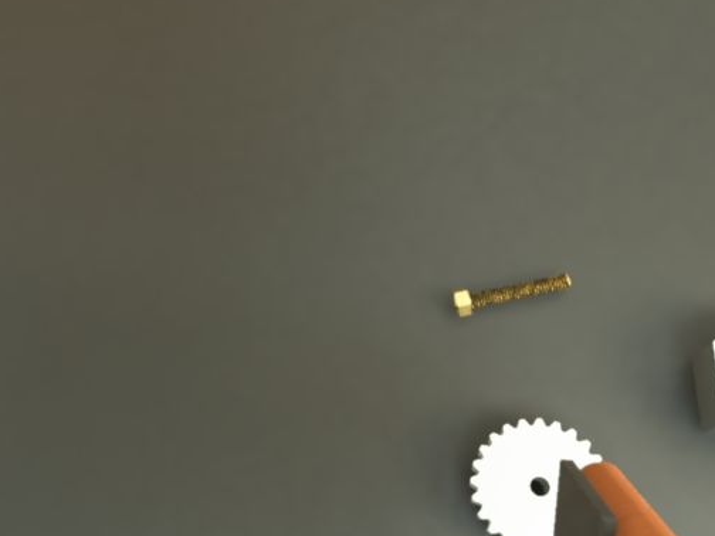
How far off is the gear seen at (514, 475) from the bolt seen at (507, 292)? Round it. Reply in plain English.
Between the bolt seen at (507, 292) and the gear seen at (514, 475), the distance is 6 centimeters.
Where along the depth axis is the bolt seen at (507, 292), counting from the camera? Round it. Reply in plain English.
Measured from the camera, the bolt seen at (507, 292) is 24 centimeters away.
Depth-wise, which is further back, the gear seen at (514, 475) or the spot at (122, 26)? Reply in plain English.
Of the gear seen at (514, 475) and the spot at (122, 26), the more distant from the viewpoint is the spot at (122, 26).
